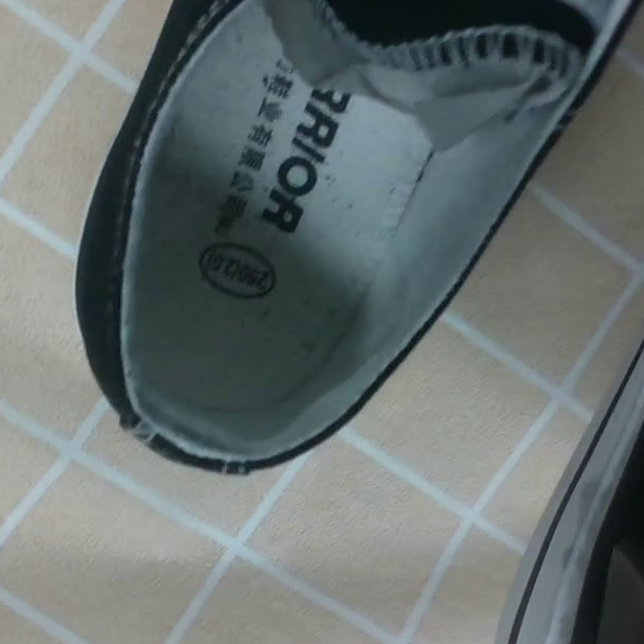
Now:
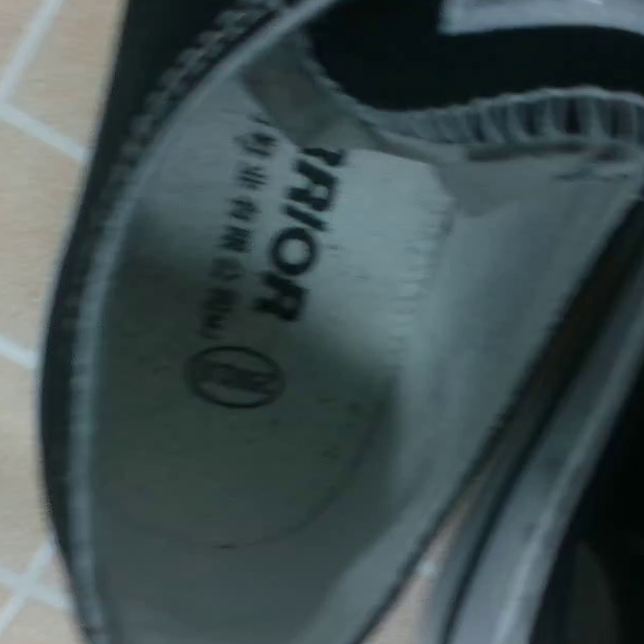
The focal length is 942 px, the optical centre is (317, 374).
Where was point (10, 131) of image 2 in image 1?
[92, 73]
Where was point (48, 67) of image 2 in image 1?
[128, 26]
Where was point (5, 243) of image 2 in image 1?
[79, 163]
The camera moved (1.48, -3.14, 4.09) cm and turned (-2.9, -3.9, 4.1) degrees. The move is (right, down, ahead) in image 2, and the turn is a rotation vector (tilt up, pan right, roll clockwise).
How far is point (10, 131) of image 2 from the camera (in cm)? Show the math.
In image 1: (92, 73)
Lens distortion: small
Without the rotation = (92, 73) rotated by (2.9, 3.9, -4.1) degrees = (133, 39)
Disparity in x = 133 - 10 = 123 px
Pixels from centre = 133 - 317 = -184 px
Depth = (focal length × move right - pixels from centre × move ahead) / disparity = (942 × 1.48 - (-184) × 4.09) / 123 = (1394.16 - (-752.56)) / 123 = 2146.72 / 123 = 17.5 cm
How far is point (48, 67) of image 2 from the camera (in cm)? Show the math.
In image 1: (128, 26)
Lens distortion: small
Without the rotation = (128, 26) rotated by (2.9, 3.9, -4.1) degrees = (165, -12)
Disparity in x = 165 - 48 = 117 px
Pixels from centre = 165 - 317 = -152 px
Depth = (focal length × move right - pixels from centre × move ahead) / disparity = (942 × 1.48 - (-152) × 4.09) / 117 = (1394.16 - (-621.68)) / 117 = 2015.84 / 117 = 17.2 cm
